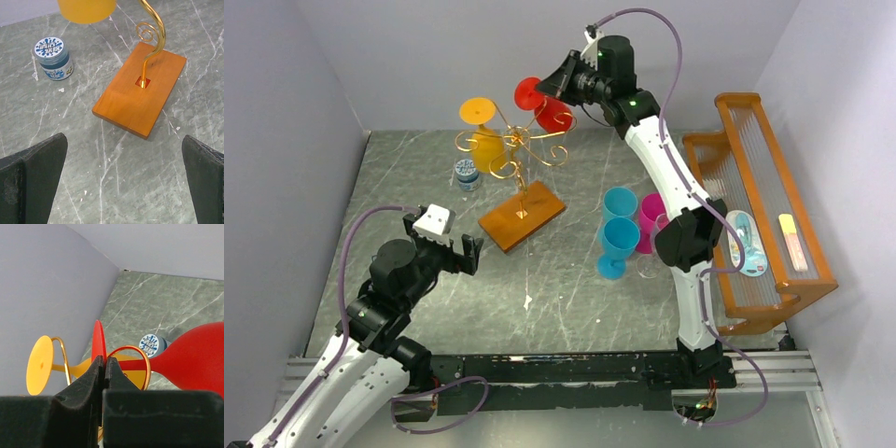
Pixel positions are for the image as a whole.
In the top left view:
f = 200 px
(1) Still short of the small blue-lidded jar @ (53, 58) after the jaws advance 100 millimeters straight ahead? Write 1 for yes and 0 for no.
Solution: 1
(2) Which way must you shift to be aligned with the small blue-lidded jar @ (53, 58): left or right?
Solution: left
